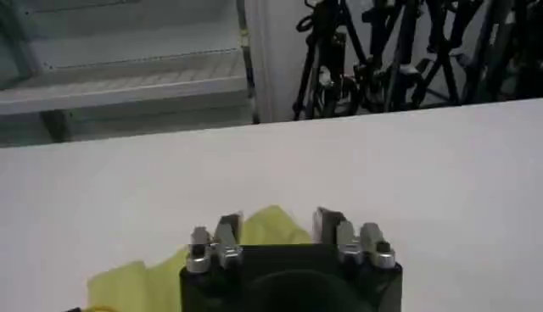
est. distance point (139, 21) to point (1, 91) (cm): 50.5
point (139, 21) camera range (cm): 106.9
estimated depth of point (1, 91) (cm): 80.8
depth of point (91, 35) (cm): 109.5
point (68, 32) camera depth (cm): 109.1
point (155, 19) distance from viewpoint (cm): 106.5
